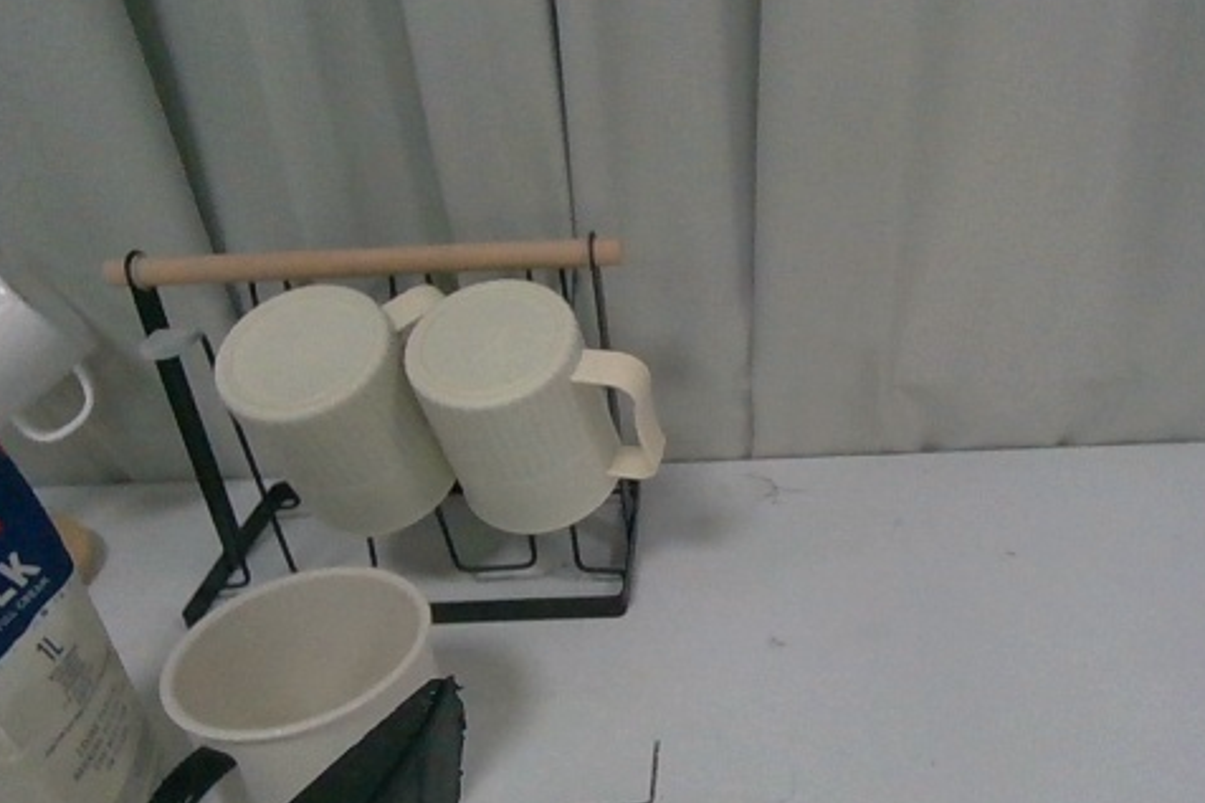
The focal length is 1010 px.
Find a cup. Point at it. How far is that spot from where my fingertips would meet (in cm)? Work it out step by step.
Where the fingertips would meet: pixel (832, 685), depth ≈ 10.0 cm
Cup: pixel (297, 677), depth ≈ 42.4 cm
Forward = object depth - fingertip depth = 42.4 - 10.0 = 32.4 cm
Right of the fingertips ≈ -20.0 cm
Down from the fingertips ≈ 7.0 cm
Total distance = √(forward² + right² + down²) = √(32.4² + (-20.0)² + 7.0²) = 38.7 cm
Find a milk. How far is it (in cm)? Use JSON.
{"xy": [21, 687], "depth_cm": 33.4}
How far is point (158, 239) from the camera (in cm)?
53.5
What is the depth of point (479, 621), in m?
0.52
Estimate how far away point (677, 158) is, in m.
0.52
